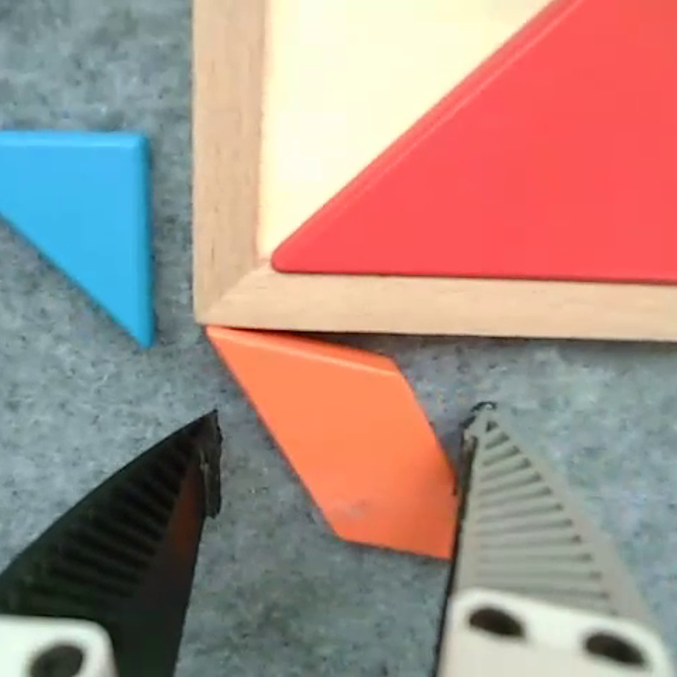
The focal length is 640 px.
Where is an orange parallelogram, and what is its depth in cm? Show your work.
Pixel: (349, 432)
Endpoints: (290, 465), (411, 389)
Span in pixels = sqrt((411 - 290)**2 + (465 - 389)**2) = 143 px
Physical span ~ 2.6 cm
Depth = focal length * physical span / span in pixels = 640 * 2.6 / 143 = 11.6 cm
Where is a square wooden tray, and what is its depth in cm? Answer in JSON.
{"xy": [226, 168], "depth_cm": 9.6}
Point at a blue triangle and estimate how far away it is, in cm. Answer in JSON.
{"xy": [65, 210], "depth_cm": 9.8}
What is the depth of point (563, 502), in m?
0.094
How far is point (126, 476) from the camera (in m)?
0.105
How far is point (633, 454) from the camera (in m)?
0.123
